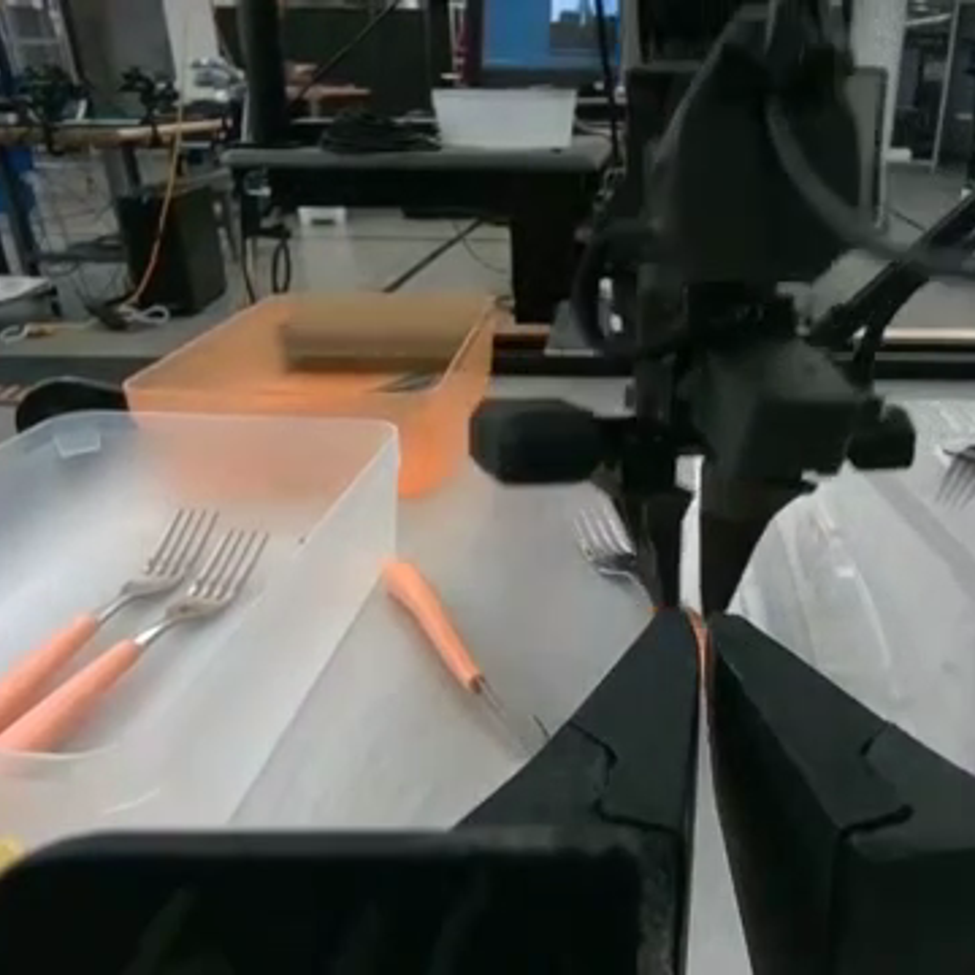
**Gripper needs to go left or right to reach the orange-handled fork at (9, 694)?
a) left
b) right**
a) left

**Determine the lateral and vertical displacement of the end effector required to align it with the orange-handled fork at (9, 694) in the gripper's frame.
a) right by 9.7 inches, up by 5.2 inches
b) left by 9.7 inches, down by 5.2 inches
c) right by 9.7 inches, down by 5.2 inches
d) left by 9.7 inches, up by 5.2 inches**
b) left by 9.7 inches, down by 5.2 inches

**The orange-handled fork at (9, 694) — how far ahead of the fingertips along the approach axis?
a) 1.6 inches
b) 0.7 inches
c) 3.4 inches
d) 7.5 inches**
d) 7.5 inches

